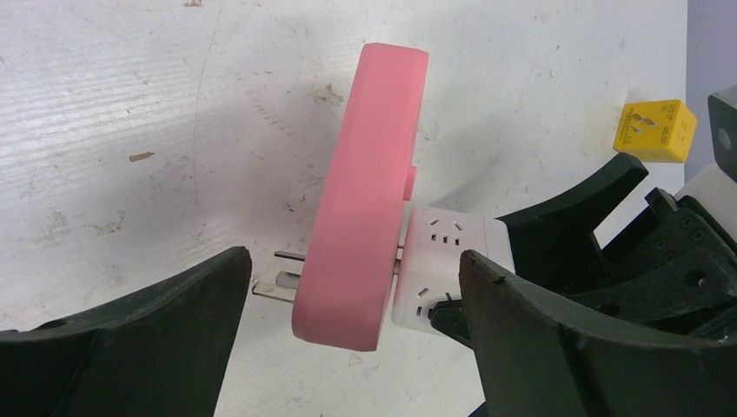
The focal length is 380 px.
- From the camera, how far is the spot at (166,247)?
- 22.2 cm
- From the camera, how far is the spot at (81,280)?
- 20.2 cm
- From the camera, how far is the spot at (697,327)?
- 14.2 cm
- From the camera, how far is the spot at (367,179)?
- 15.3 cm
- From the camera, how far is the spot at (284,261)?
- 26.3 cm
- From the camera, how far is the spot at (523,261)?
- 24.5 cm
